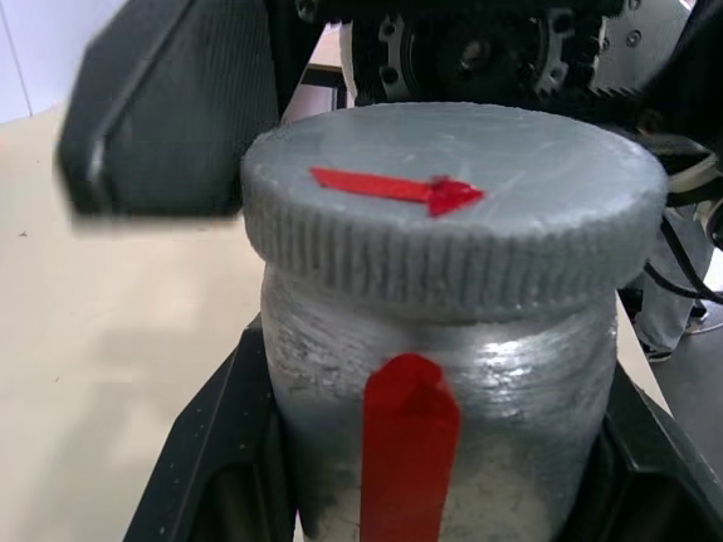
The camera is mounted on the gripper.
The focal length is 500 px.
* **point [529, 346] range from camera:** 5 centimetres
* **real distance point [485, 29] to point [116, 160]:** 8 centimetres
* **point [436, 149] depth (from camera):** 6 centimetres
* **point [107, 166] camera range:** 6 centimetres
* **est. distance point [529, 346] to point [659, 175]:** 3 centimetres
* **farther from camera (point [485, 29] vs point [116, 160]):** Point [485, 29]
